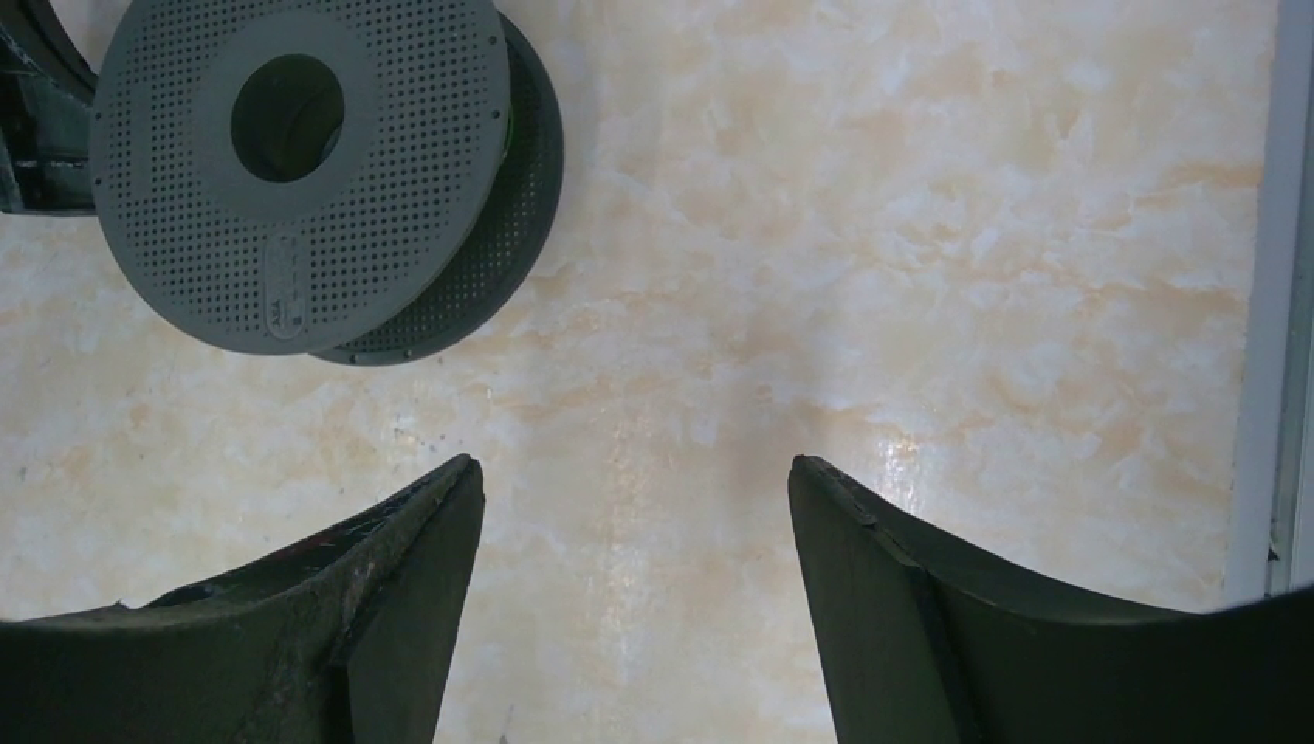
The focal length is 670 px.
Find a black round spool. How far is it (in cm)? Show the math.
Pixel: (298, 127)
Opposite edges: (95, 181), (558, 181)
Span in the image = 558 - 95 = 463 px
Actual span ≈ 20.3 cm
Distance from the camera = focal length · actual span / span in the image = 670 · 20.3 / 463 = 29.4 cm
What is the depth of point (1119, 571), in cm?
26.4
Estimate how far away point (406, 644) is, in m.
0.102
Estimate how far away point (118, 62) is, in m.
0.295
